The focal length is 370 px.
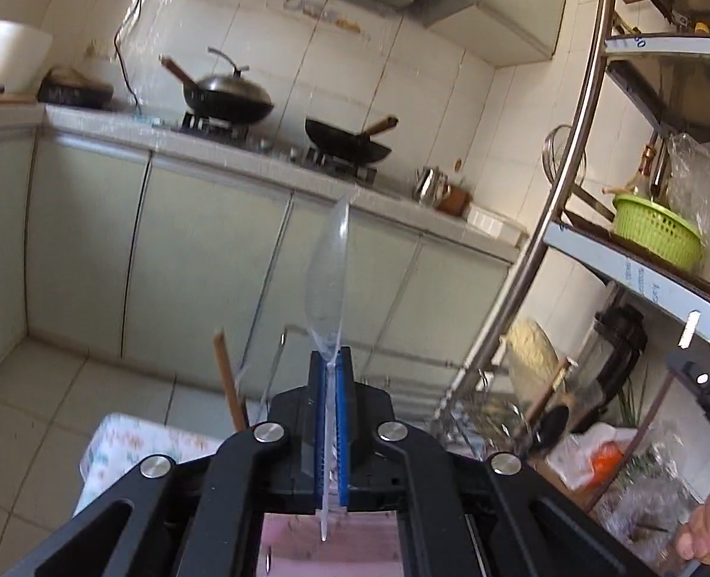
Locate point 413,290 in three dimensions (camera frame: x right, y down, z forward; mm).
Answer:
(181, 7, 1125)

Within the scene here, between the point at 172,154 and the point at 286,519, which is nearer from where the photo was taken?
the point at 286,519

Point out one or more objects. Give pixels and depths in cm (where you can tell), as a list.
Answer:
- pink utensil rack (328, 546): 30.1 cm
- clear plastic spoon (327, 284)

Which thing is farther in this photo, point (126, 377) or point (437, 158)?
point (437, 158)

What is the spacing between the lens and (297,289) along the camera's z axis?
40.71 inches

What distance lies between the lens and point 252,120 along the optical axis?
3.534 feet

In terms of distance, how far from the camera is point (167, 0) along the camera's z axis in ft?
3.176

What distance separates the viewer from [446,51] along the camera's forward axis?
4.392 feet

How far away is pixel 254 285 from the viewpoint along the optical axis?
0.994m

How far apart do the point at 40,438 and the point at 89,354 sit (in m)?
0.380

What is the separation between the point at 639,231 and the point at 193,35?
153.5 cm

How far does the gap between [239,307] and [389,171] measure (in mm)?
894

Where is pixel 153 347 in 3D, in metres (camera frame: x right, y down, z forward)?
(-0.617, 0.190, 1.000)

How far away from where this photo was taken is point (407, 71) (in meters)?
1.347

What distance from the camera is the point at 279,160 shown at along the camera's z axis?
0.866 meters

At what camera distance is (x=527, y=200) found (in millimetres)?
1165

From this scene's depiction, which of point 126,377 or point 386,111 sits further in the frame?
point 386,111

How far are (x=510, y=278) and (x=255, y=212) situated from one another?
856mm
